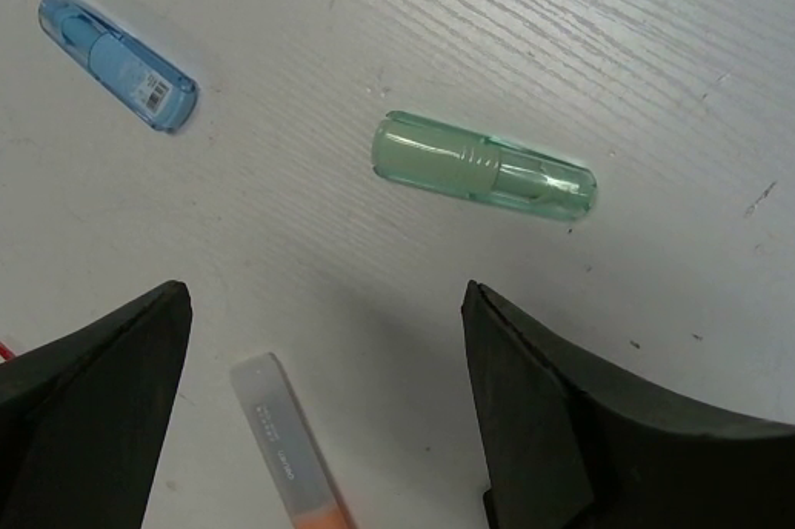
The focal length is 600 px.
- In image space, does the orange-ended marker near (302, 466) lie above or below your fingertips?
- below
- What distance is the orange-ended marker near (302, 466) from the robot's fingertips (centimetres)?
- 15.5cm
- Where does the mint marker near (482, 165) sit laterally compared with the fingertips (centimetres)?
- 5.5cm to the right
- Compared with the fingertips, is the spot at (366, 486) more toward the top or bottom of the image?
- bottom
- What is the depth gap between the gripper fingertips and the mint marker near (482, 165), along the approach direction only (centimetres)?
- 8.1cm
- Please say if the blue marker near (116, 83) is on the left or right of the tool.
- left
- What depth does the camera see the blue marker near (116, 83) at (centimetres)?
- 26.4cm
